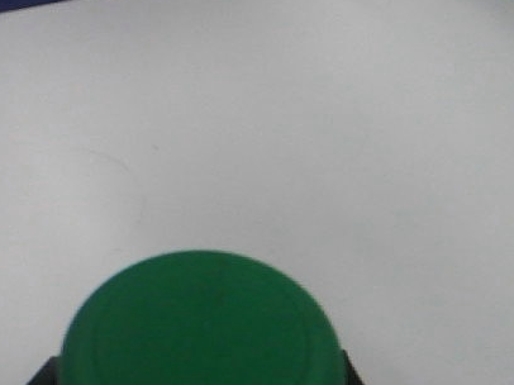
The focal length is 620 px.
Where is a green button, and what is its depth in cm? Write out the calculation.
Pixel: (201, 364)
Edge pixels: (58, 374), (343, 374)
Apparent size = 343 − 58 = 285 px
True size ≈ 3.6 cm
Depth = focal length × true size ÷ apparent size = 620 × 3.6 ÷ 285 = 7.8 cm
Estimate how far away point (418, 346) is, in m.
0.202
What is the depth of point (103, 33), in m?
0.278
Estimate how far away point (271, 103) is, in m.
0.261
